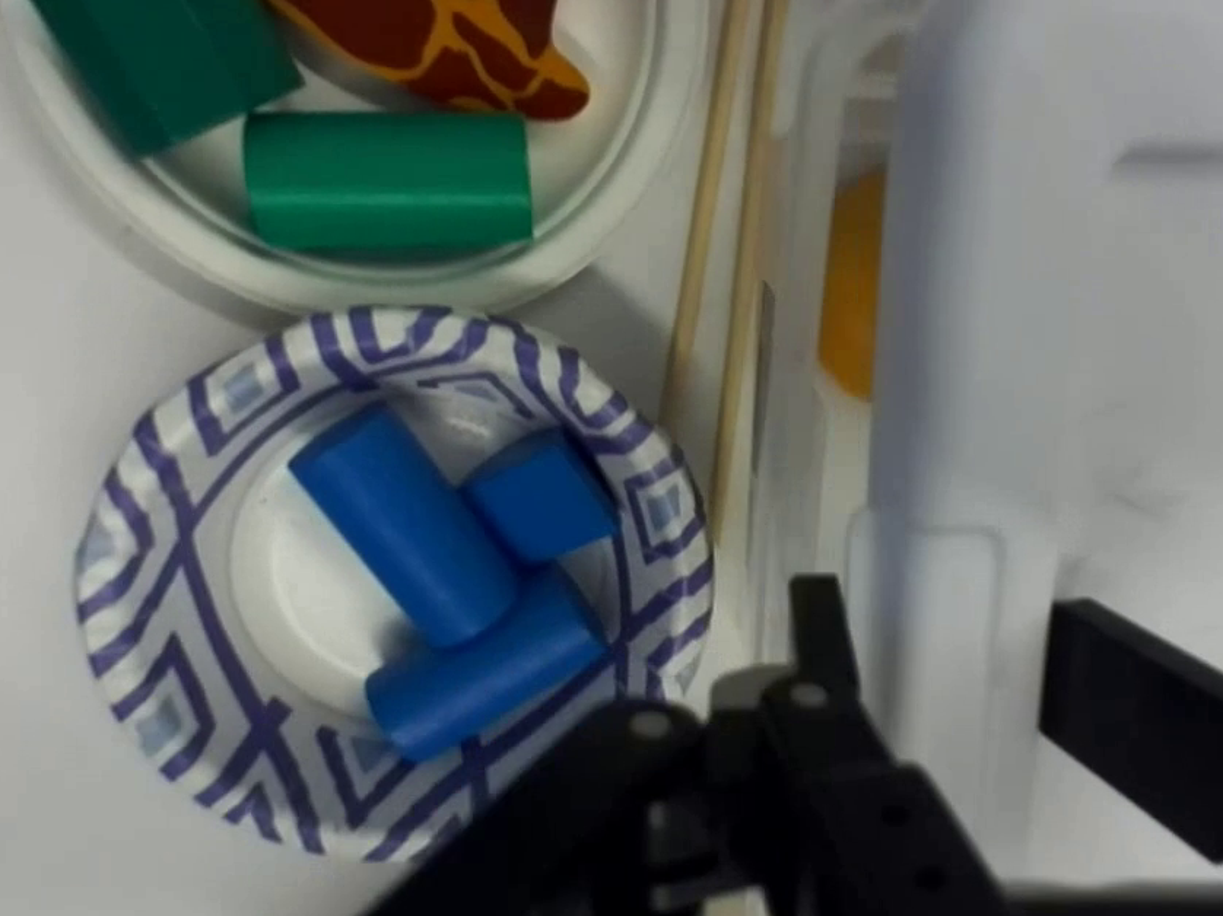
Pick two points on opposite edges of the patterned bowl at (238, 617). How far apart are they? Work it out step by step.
Physical size: about 14.2 cm
Opposite edges: (125, 729), (636, 412)
Size in the image = sqrt((636 - 125)^2 + (729 - 412)^2) = 601 px
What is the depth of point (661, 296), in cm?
28.4
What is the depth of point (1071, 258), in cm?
14.1
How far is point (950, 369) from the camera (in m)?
0.142
